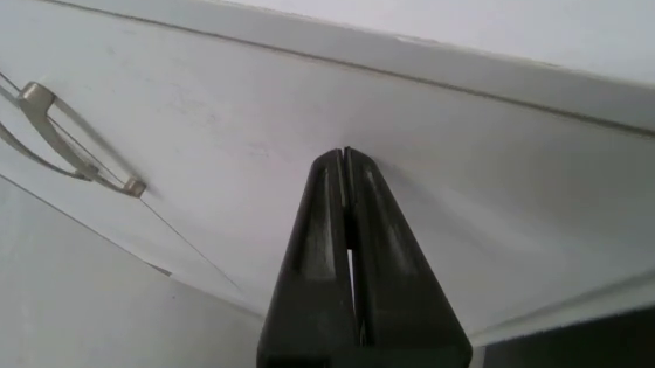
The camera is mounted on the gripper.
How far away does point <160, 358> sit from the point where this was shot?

879 millimetres, roughly.

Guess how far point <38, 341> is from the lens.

Roughly 924 millimetres from the viewpoint.

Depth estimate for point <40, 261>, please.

1018 millimetres.

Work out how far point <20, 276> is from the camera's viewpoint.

It's roughly 1004 millimetres from the lens.

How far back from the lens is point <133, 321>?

Point <133, 321> sits about 920 millimetres away.

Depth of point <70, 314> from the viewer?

Roughly 942 millimetres.

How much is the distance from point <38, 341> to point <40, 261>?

Just about 215 millimetres.

